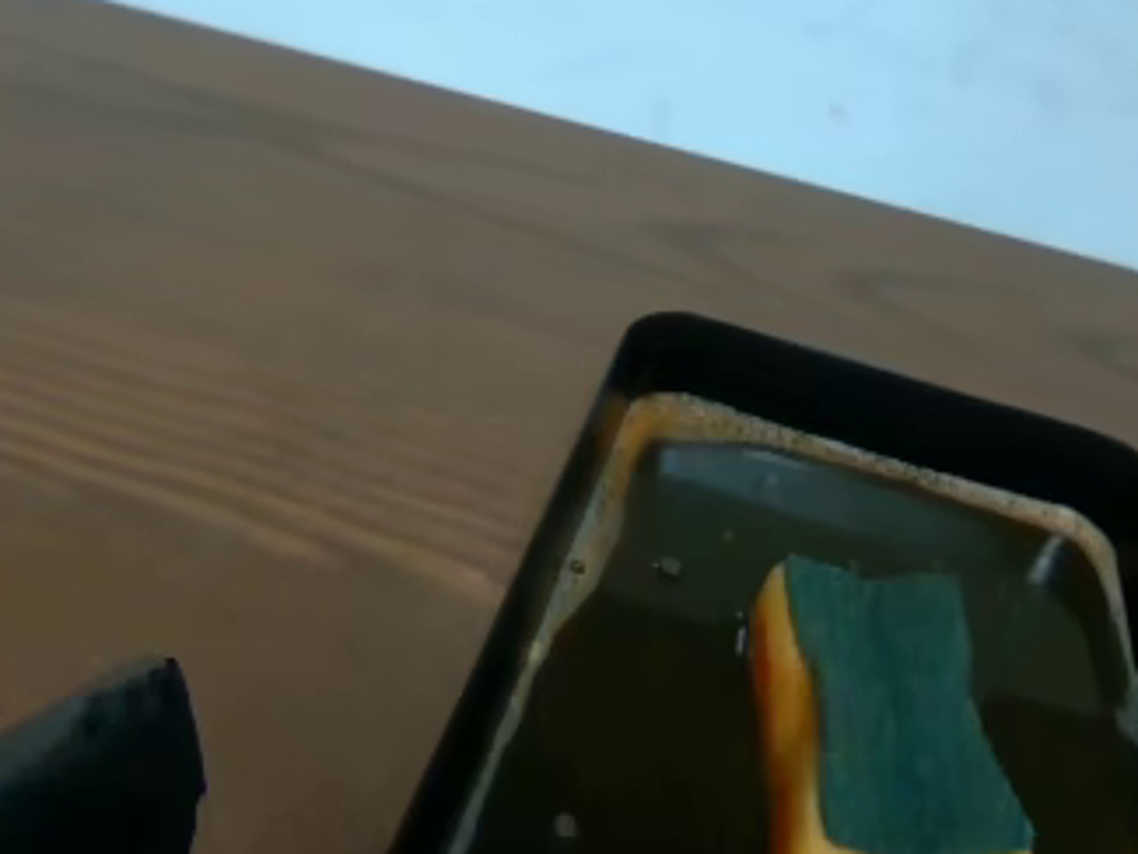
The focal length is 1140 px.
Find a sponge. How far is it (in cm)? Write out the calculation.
Position in the image: (901, 824)
Endpoints: (765, 755), (981, 734)
Span in pixels = √((981 - 765)² + (755 - 734)²) = 217 px
Physical span ≈ 5.2 cm
Depth = focal length × physical span / span in pixels = 1140 × 5.2 / 217 = 27.3 cm
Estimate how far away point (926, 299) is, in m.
0.53
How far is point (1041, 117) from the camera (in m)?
0.58
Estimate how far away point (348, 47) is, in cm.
60.1
